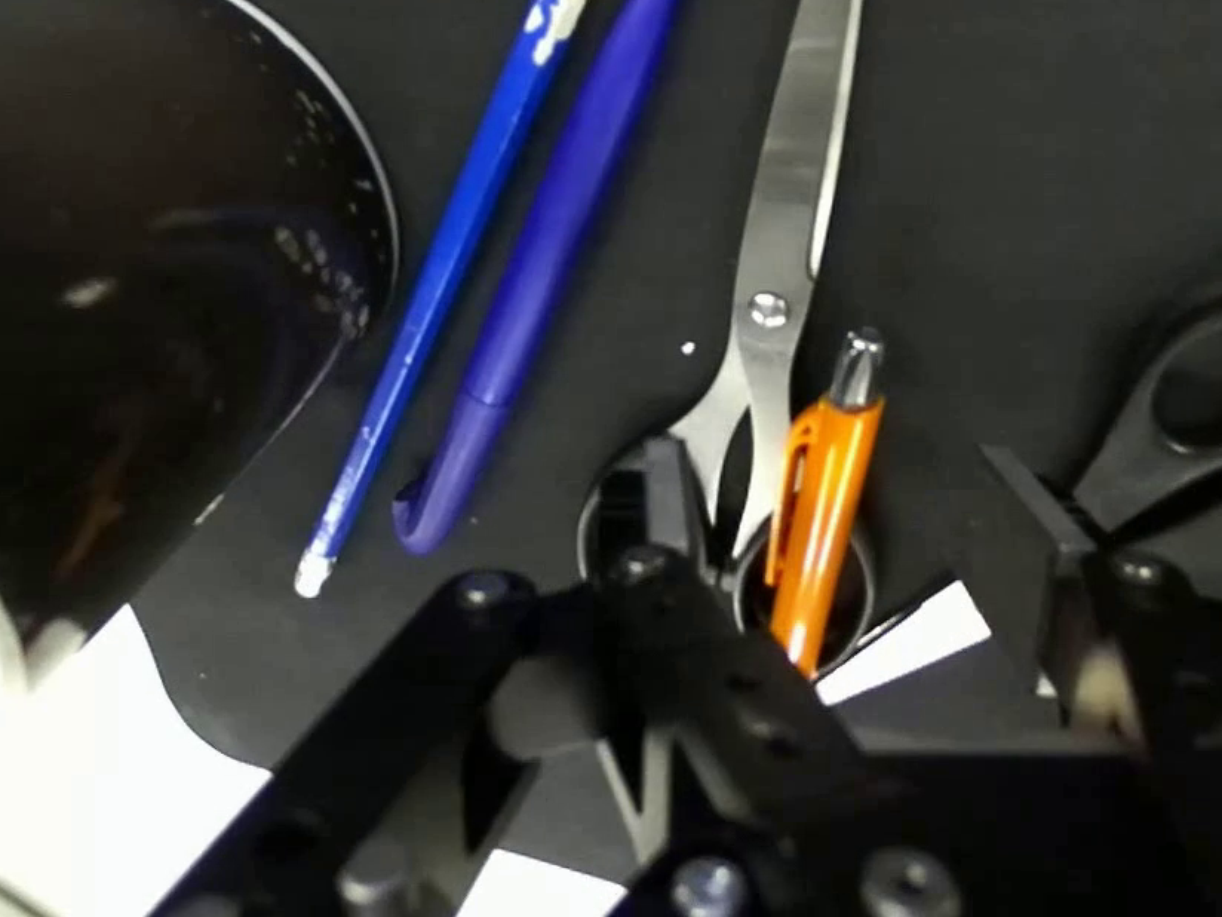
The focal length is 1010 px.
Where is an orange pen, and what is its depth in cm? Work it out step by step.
Location: (826, 523)
Endpoints: (781, 491), (859, 510)
Size in the image = √((859 - 781)² + (510 - 491)²) = 80 px
Real size ≈ 1.5 cm
Depth = focal length · real size / size in the image = 1010 · 1.5 / 80 = 18.9 cm
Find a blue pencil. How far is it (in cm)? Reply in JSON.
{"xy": [448, 250], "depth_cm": 18.0}
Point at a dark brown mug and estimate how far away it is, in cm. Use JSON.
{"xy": [138, 175], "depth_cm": 14.0}
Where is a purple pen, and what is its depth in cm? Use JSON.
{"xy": [559, 236], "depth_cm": 17.1}
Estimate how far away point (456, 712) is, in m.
0.099
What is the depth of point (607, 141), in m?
0.159
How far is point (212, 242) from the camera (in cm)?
14.7
